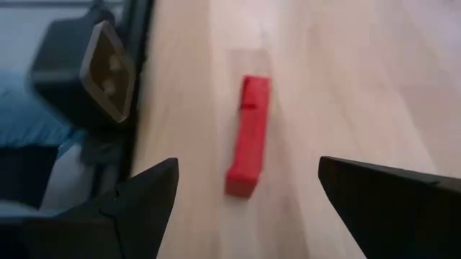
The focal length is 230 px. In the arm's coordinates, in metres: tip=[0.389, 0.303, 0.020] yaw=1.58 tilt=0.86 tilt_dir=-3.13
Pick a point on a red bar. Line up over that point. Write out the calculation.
Red bar: at (242, 176)
Spot straight below the gripper: (252, 168)
Error right in the picture: about -0.004 m
Error up in the picture: about -0.003 m
Picture right, in the arm's axes = (cos(yaw), sin(yaw)) = (cos(1.58), sin(1.58)) = (-0.009, 1.000)
Picture up, in the arm's axes = (-sin(yaw), cos(yaw)) = (-1.000, -0.009)
Move = error right * picture right + error up * picture up = -0.004 * (-0.009, 1.000) + (-0.003) * (-1.000, -0.009) = (0.003, -0.004) m
Target = tip + move = (0.389, 0.303) + (0.003, -0.004) = (0.392, 0.299) m
Distance to move = sqrt(0.003^2 + (-0.004)^2) = 0.005 m
Already lined up (within 0.02 m)? 0.005 < 0.02, so yes
